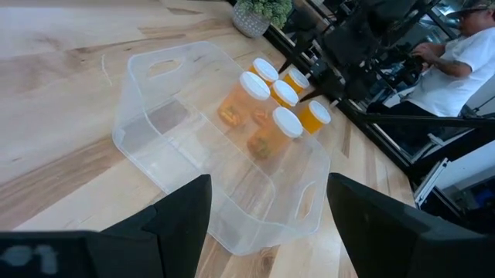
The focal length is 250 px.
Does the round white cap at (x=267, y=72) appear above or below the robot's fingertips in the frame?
above
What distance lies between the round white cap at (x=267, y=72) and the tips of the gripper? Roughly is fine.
~0.29 metres
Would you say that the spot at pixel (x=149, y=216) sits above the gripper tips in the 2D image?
no
